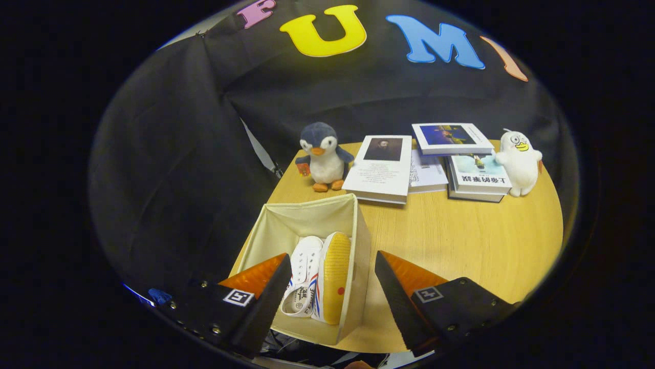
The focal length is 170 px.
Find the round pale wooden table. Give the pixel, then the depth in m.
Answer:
(460,241), 0.277 m

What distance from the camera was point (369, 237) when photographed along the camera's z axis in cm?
34.6

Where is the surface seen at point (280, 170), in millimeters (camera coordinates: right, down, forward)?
(-356, -162, 1101)

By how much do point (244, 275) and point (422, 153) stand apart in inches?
18.86

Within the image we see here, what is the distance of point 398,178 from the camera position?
1.280 feet

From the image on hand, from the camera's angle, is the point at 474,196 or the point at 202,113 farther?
the point at 202,113

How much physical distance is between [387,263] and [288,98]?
821 millimetres

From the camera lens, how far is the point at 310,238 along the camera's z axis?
14.89 inches

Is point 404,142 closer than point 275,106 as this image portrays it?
Yes

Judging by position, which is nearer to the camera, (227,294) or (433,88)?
(227,294)

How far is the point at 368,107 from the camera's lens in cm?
62.0

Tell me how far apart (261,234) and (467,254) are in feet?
1.442

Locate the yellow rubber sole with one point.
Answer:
[333,277]

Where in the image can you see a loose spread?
[381,169]

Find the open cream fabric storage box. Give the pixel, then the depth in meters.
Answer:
(307, 220), 0.341 meters

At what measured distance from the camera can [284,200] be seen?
599 mm

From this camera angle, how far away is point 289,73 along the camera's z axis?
545 mm

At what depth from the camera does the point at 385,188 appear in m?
0.380

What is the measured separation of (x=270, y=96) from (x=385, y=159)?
25.78 inches

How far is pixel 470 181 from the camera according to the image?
29.9 cm

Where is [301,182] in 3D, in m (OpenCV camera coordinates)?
(-0.120, -0.039, 0.640)

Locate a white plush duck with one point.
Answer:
(519, 161)
